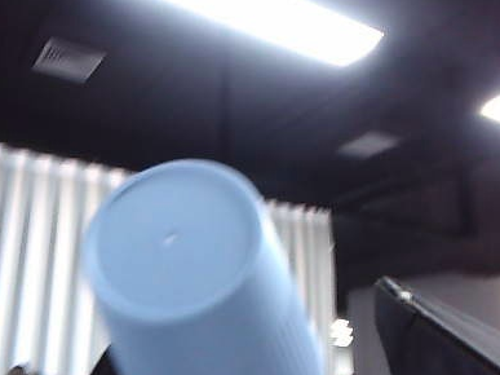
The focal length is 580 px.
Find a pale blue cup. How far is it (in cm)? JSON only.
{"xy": [217, 349], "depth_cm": 15.5}
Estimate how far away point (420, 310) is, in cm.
11.3
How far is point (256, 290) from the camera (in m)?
0.155
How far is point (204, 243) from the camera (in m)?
0.163
